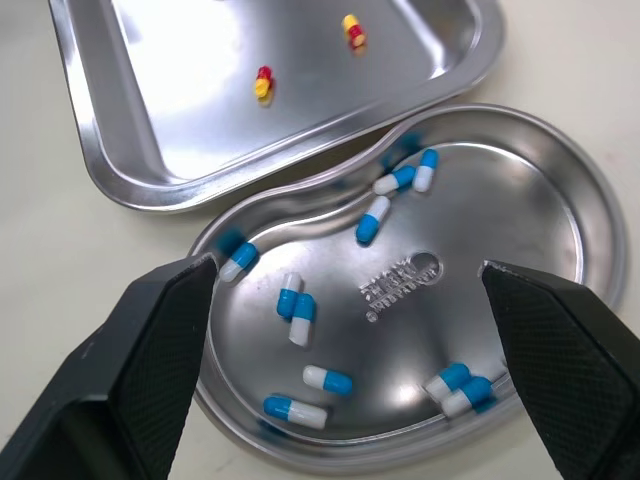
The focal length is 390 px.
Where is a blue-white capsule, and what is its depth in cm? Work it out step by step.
Location: (330, 380)
Edges: (303, 374), (351, 386)
Size in the image = sqrt((351 - 303)^2 + (386 - 374)^2) = 49 px
Actual size ≈ 2.0 cm
Distance = focal length * actual size / size in the image = 390 * 2.0 / 49 = 15.9 cm
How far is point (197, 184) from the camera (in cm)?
16.8
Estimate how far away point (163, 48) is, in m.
0.234
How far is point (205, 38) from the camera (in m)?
0.234
